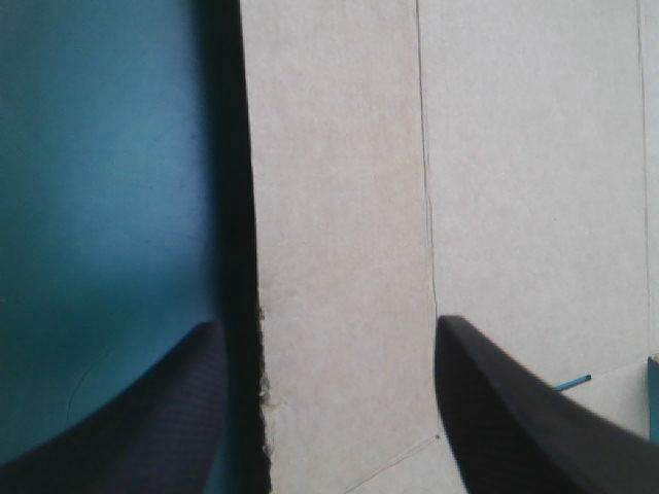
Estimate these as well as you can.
the spot at (470, 225) minus the spot at (348, 400) depth (centimeters): 4
proximity winner the spot at (54, 381) vs the spot at (423, 390): spot at (54, 381)
the spot at (439, 176) z-depth (centimeters): 24
proximity winner the spot at (354, 477) vs the spot at (627, 469): spot at (627, 469)
